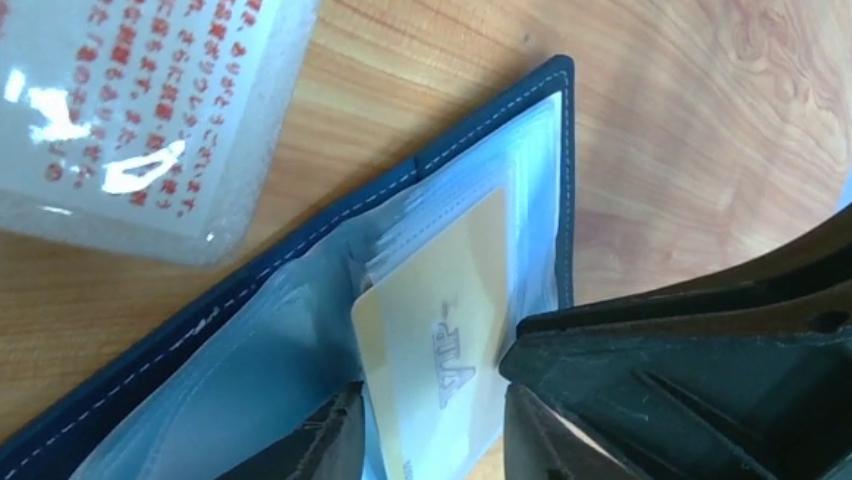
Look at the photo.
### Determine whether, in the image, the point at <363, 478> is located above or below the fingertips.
below

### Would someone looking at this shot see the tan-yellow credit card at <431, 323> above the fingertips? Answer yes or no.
yes

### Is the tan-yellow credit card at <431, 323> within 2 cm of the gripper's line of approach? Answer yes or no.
yes

